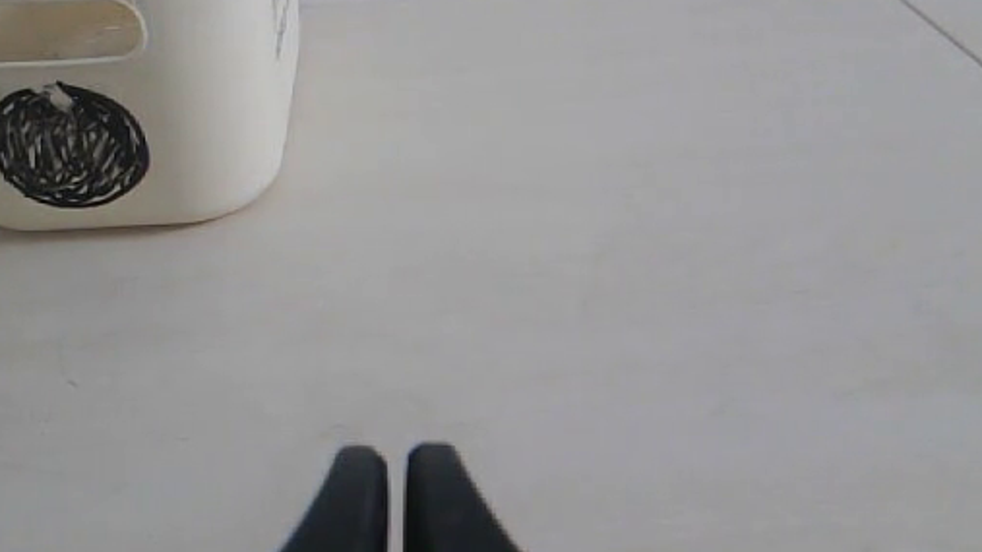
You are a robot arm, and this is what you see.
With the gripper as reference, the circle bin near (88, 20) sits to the left.
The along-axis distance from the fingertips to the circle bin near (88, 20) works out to 403 mm.
